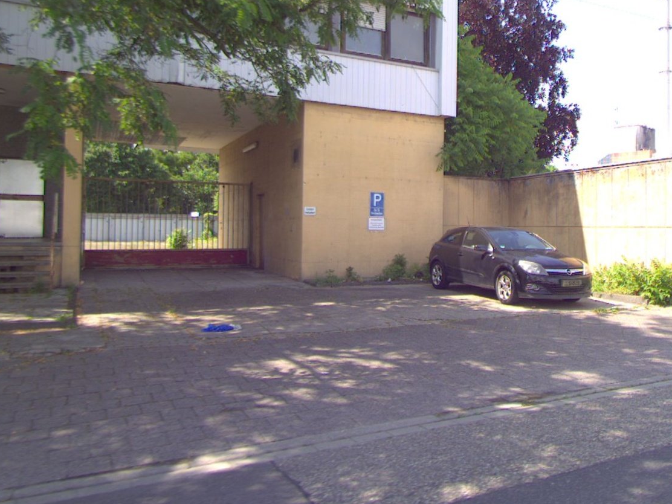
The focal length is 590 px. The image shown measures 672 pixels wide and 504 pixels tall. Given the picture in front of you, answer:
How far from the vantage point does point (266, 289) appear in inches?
514

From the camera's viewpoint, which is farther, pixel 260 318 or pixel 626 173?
pixel 626 173

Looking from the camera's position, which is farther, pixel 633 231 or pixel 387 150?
pixel 387 150

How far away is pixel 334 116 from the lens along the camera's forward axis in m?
14.6

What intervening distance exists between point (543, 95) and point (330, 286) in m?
17.3

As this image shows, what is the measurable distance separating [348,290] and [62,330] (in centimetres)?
584

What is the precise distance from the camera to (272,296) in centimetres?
1189

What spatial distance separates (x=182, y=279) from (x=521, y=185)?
9146 mm

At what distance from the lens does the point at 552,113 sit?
31.4m

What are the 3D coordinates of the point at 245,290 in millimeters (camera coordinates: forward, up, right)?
(12813, -759, -1843)

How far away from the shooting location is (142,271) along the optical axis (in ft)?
53.1

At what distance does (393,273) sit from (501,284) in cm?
400

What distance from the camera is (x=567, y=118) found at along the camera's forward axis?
29.0 meters

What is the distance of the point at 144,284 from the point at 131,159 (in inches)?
2780

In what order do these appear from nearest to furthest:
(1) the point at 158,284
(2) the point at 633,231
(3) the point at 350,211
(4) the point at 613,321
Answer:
(4) the point at 613,321, (2) the point at 633,231, (1) the point at 158,284, (3) the point at 350,211

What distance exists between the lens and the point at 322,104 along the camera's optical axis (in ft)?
47.5

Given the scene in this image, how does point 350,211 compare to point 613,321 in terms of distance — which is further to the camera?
point 350,211

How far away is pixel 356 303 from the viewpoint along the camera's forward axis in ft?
35.4

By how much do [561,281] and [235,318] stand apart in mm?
5628

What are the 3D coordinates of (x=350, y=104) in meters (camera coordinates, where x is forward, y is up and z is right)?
(14.54, 3.49, 0.37)

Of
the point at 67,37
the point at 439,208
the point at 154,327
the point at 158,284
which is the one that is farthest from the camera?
the point at 439,208

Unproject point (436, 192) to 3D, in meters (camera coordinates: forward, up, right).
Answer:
(15.74, 1.54, 2.70)

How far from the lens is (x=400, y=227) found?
15.4m
